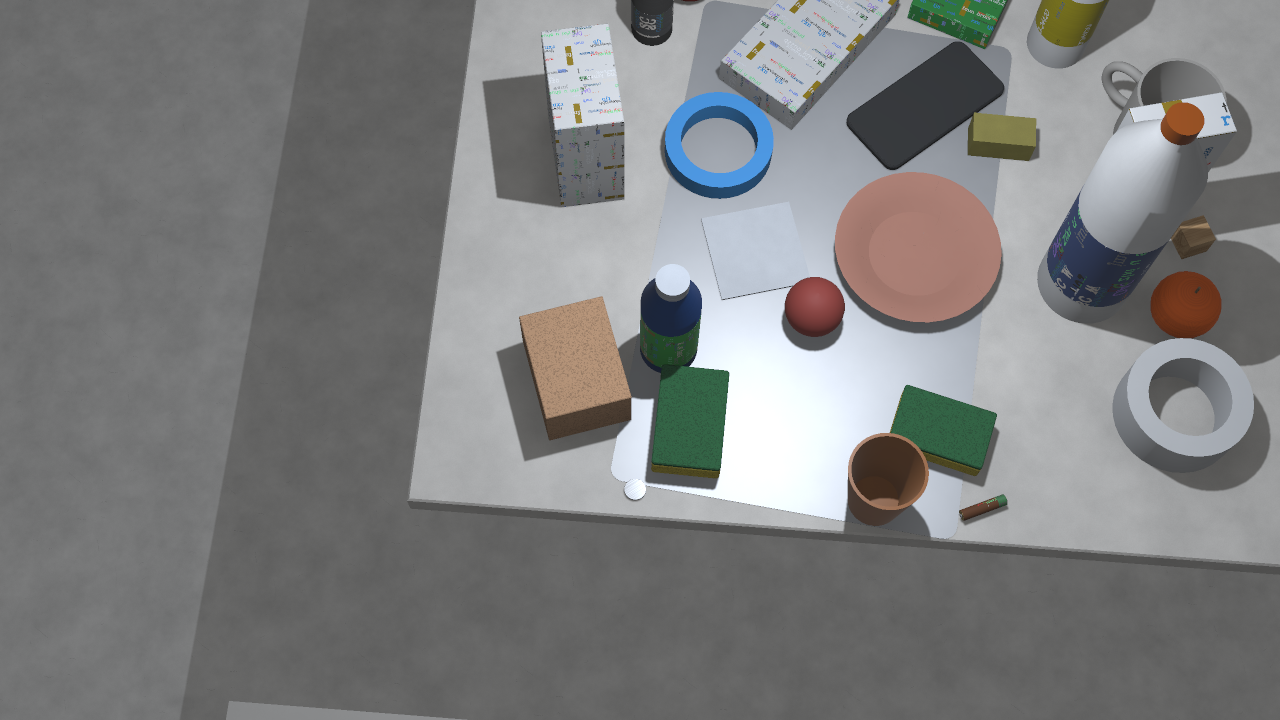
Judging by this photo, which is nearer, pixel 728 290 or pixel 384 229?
pixel 728 290

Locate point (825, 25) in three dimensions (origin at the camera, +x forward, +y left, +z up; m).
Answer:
(1.631, -0.187, 0.337)

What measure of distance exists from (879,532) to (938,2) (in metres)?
0.559

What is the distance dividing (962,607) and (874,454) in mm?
923

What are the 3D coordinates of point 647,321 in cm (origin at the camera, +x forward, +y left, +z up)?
(143.6, -0.7, 3.4)

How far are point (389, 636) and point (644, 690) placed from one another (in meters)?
0.366

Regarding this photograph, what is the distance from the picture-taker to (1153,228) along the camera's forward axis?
1.361 metres

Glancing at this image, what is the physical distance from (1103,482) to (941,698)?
0.835m

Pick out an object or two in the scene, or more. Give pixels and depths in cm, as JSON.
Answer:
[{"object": "plate", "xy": [918, 247], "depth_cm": 157.5}, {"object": "box", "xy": [584, 114], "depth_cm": 145.7}]

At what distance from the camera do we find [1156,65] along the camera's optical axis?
5.122ft

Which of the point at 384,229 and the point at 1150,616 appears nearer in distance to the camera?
the point at 1150,616

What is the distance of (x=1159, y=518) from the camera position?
1480 millimetres

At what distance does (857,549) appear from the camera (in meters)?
2.325

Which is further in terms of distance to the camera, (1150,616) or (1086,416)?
(1150,616)

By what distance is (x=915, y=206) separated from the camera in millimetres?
1589

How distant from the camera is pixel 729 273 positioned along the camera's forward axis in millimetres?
1565

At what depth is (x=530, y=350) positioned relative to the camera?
147.0 cm

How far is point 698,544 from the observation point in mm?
2326
